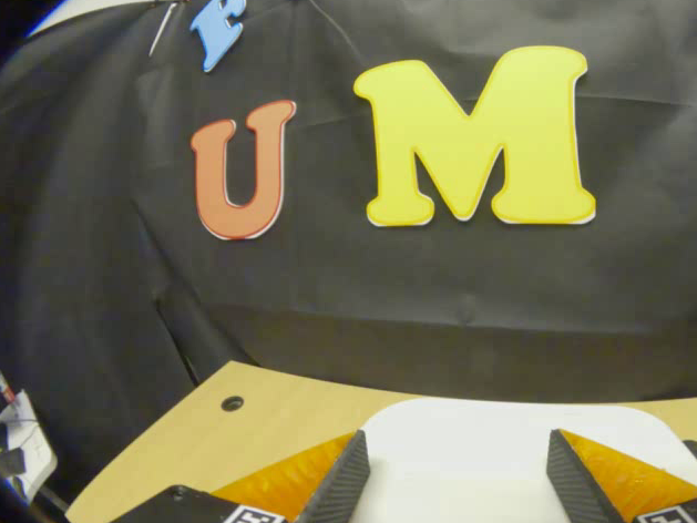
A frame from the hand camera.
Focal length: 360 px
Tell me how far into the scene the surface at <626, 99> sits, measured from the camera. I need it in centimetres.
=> about 31.0 centimetres
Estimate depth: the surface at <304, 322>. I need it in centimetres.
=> about 70.4 centimetres
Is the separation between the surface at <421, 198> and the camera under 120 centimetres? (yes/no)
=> yes
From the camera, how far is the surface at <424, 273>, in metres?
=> about 0.551 metres
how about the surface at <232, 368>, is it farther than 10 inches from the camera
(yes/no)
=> yes
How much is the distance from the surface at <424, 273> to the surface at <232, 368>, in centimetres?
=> about 60.4 centimetres
